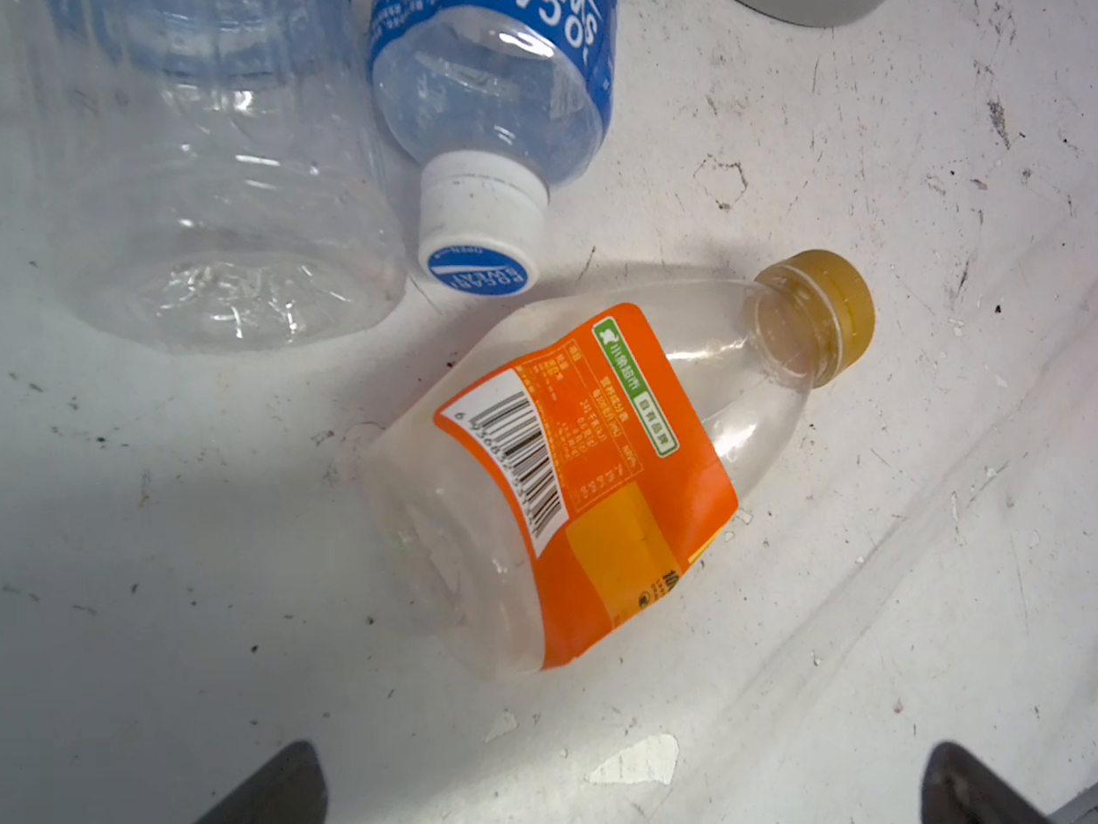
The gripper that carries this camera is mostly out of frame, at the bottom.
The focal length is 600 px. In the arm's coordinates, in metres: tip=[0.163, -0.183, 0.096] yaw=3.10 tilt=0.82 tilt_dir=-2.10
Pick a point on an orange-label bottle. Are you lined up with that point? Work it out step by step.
Orange-label bottle: at (583, 430)
Where the gripper would land if lowered vertically: (490, 705)
Offset right in the picture ~ 0.013 m
Offset up in the picture ~ 0.068 m
Picture right, in the arm's axes = (cos(yaw), sin(yaw)) = (cos(3.10), sin(3.10)) = (-0.999, 0.042)
Picture up, in the arm's axes = (-sin(yaw), cos(yaw)) = (-0.042, -0.999)
Move = offset right * picture right + offset up * picture up = 0.013 * (-0.999, 0.042) + 0.068 * (-0.042, -0.999) = (-0.016, -0.067) m
New position = tip + move = (0.163, -0.183) + (-0.016, -0.067) = (0.147, -0.250) m
Distance to move = sqrt((-0.016)**2 + (-0.067)**2) = 0.069 m
Lined up (within 0.02 m)? 0.069 >= 0.02, so no
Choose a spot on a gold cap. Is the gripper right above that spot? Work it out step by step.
Gold cap: at (817, 275)
Where the gripper would land if lowered vertically: (490, 705)
Offset right in the picture ~ 0.080 m
Offset up in the picture ~ 0.115 m
Picture right, in the arm's axes = (cos(yaw), sin(yaw)) = (cos(3.10), sin(3.10)) = (-0.999, 0.042)
Picture up, in the arm's axes = (-sin(yaw), cos(yaw)) = (-0.042, -0.999)
Move = offset right * picture right + offset up * picture up = 0.080 * (-0.999, 0.042) + 0.115 * (-0.042, -0.999) = (-0.085, -0.112) m
New position = tip + move = (0.163, -0.183) + (-0.085, -0.112) = (0.078, -0.295) m
Distance to move = sqrt((-0.085)**2 + (-0.112)**2) = 0.141 m
Lined up (within 0.02 m)? 0.141 >= 0.02, so no
